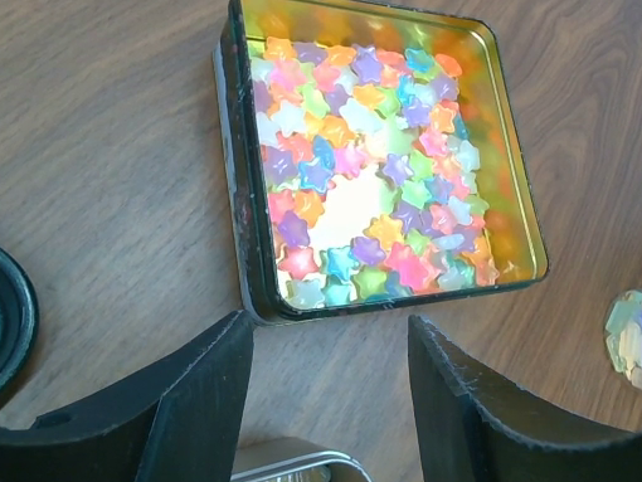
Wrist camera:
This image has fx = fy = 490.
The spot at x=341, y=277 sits 28 cm from the camera.
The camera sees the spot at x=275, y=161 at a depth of 27 cm.
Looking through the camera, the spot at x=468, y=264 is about 31 cm away.
